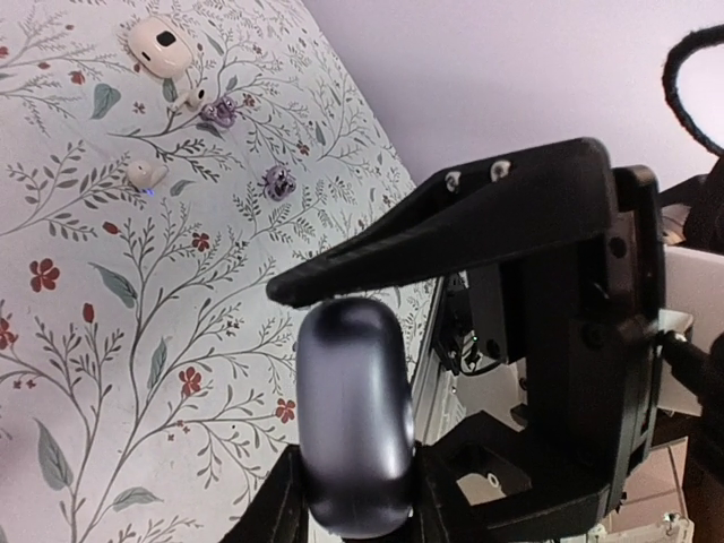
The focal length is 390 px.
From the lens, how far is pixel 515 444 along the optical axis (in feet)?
0.398

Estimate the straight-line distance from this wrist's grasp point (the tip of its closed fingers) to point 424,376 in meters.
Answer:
0.343

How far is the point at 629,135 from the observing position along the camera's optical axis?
514 mm

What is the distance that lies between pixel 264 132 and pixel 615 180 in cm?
30.3

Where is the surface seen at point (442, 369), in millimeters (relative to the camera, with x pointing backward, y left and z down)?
(-469, -107, 130)

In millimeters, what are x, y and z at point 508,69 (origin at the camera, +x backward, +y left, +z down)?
(-530, -239, -314)

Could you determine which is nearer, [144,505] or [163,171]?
[144,505]

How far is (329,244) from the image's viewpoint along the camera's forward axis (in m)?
0.354

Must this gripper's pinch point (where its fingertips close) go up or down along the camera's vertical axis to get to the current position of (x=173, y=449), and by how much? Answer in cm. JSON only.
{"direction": "down", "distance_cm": 4.2}

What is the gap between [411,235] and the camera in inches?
2.96

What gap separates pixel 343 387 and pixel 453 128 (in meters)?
0.607

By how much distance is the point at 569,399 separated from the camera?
103mm

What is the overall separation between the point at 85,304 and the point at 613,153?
717 millimetres

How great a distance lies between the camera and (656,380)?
96mm

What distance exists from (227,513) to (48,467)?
10.1cm

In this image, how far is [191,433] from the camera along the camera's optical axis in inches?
7.06

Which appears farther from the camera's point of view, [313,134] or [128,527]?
[313,134]

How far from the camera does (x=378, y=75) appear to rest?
59.4 centimetres

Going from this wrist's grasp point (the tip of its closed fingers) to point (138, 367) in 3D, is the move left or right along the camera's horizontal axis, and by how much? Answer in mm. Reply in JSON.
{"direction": "left", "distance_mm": 111}

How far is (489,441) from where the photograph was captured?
0.127 m

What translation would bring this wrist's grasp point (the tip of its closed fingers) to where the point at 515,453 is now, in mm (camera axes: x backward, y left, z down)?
(-22, -54, 13)

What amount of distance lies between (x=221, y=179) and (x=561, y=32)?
55.9 cm

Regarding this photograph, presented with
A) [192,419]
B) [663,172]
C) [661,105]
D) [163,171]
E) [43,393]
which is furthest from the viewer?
[663,172]

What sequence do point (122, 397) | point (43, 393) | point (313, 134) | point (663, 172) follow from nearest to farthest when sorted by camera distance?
point (43, 393)
point (122, 397)
point (313, 134)
point (663, 172)

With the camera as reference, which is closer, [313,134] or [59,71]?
[59,71]

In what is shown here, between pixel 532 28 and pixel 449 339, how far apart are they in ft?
1.618

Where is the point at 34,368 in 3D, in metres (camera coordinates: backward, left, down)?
(-0.123, 0.141, 0.044)
